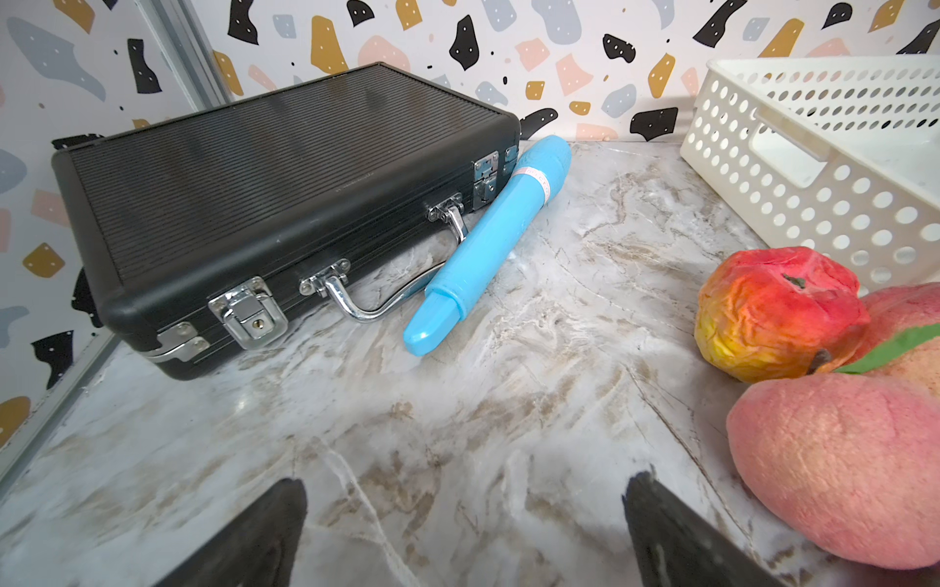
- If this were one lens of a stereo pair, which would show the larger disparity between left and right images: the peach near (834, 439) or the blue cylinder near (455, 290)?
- the peach
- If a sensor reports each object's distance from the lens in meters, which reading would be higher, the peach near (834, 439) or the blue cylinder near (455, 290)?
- the blue cylinder
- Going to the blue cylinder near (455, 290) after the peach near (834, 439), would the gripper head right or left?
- left
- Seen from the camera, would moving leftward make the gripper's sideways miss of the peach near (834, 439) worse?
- yes
